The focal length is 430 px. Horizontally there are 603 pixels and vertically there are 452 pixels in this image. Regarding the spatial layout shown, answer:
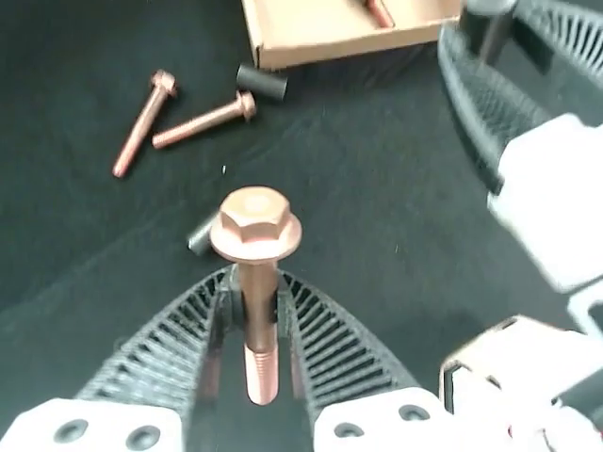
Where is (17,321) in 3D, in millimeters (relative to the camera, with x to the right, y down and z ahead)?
(-191, 70, 296)

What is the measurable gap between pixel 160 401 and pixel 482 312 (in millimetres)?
286

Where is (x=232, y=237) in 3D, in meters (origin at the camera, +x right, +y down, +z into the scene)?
(-0.016, 0.004, 0.110)

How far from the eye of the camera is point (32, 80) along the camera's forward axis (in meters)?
0.297

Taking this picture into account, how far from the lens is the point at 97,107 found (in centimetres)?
29.8

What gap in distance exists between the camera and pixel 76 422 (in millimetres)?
71

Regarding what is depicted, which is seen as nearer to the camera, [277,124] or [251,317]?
[251,317]

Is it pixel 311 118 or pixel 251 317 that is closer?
pixel 251 317

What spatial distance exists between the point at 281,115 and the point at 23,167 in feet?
0.599

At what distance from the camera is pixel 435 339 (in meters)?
0.311

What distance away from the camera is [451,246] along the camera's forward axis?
12.34 inches

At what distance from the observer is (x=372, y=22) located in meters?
0.327

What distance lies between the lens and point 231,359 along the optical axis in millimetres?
302

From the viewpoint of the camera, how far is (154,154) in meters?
0.303

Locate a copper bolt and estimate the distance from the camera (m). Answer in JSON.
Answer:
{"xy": [254, 235], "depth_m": 0.108}

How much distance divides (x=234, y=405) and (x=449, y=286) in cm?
17.5
